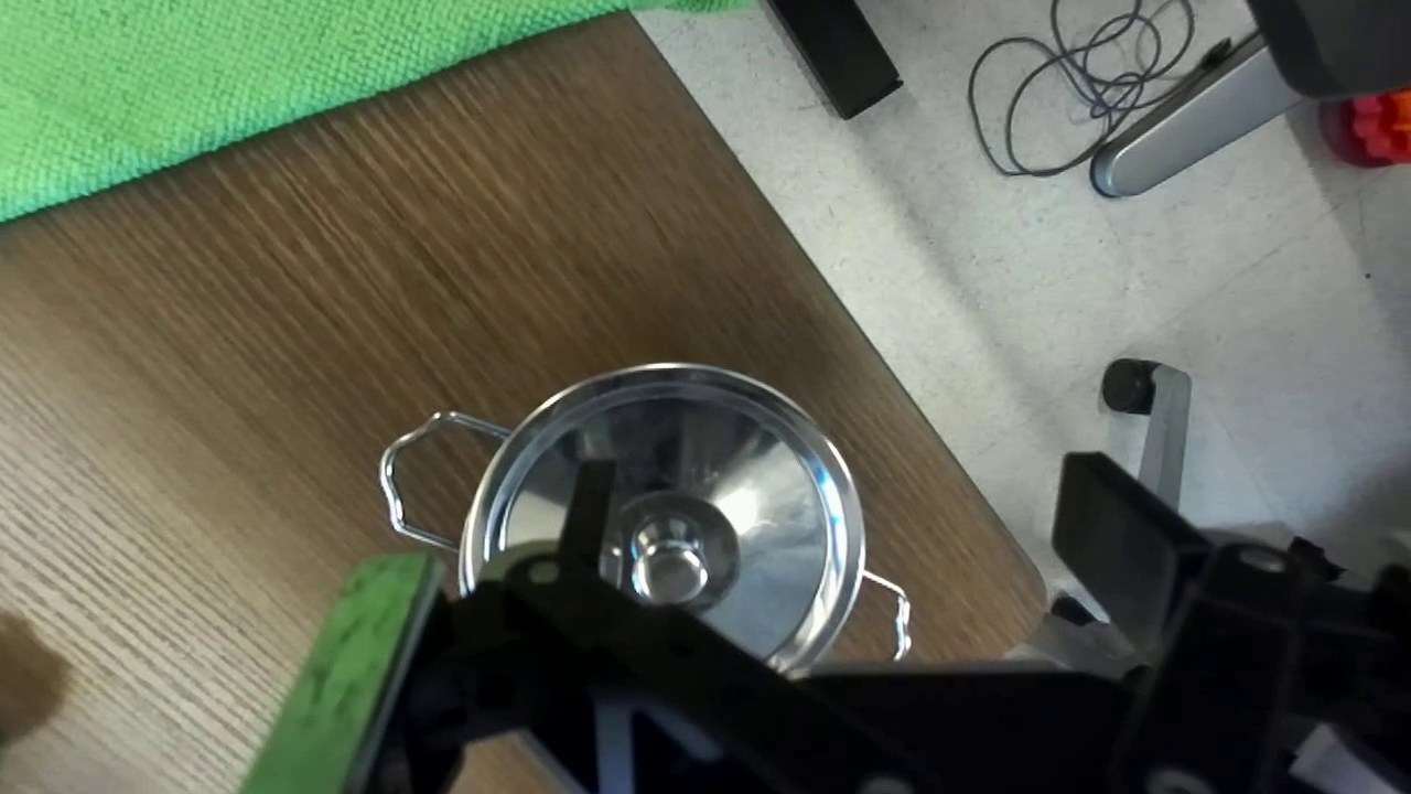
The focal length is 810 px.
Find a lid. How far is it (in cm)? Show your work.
Location: (732, 536)
Edges: (496, 456), (863, 547)
Size in pixels = sqrt((863 - 496)^2 + (547 - 456)^2) = 378 px
True size: about 9.8 cm
Depth = focal length * true size / size in pixels = 810 * 9.8 / 378 = 21.0 cm
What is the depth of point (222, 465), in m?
0.222
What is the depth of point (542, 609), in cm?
10.9
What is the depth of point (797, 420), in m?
0.207
